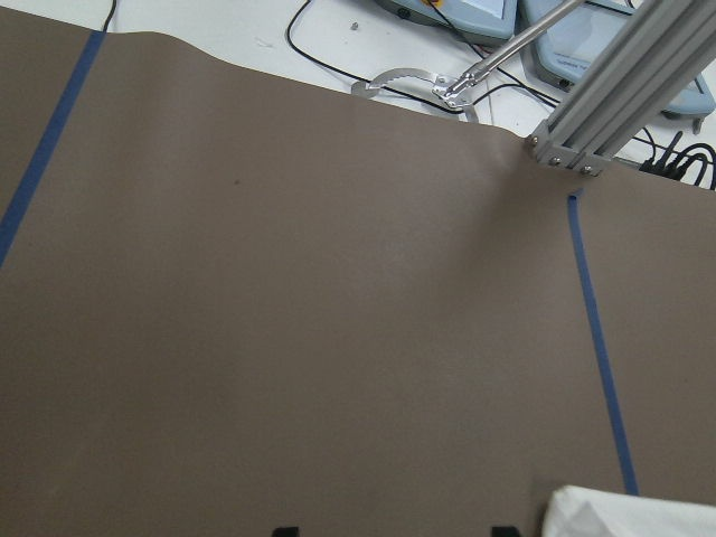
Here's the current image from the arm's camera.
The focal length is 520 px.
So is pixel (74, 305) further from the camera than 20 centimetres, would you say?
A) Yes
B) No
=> A
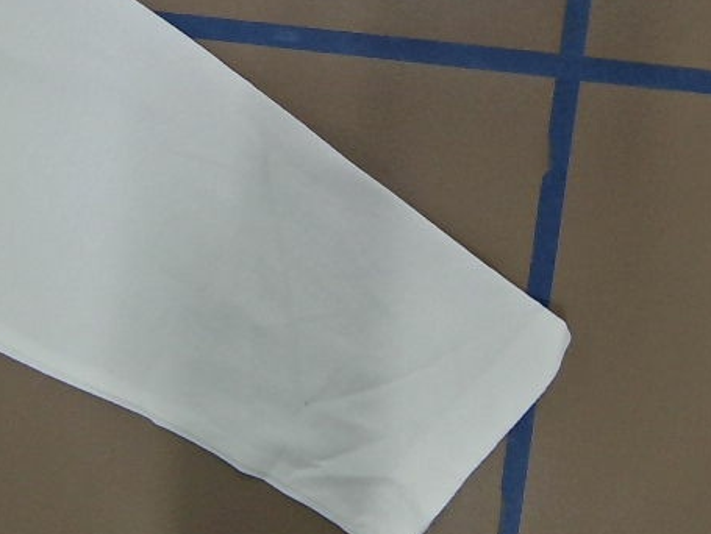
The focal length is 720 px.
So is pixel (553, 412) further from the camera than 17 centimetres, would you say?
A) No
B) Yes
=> B
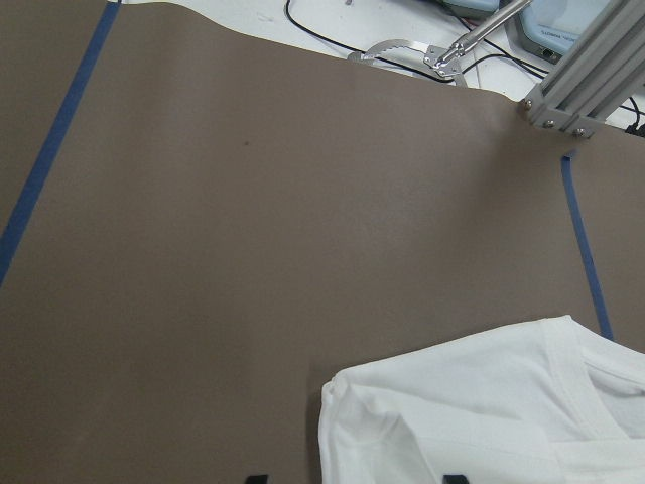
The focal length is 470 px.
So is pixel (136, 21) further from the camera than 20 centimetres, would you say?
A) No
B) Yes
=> B
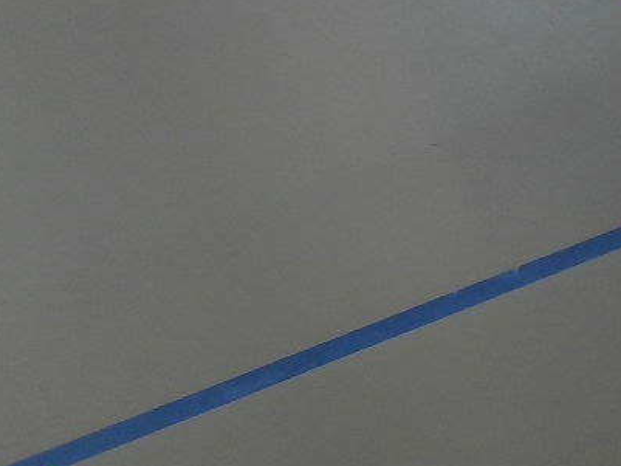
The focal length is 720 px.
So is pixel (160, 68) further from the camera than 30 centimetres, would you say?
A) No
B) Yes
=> B
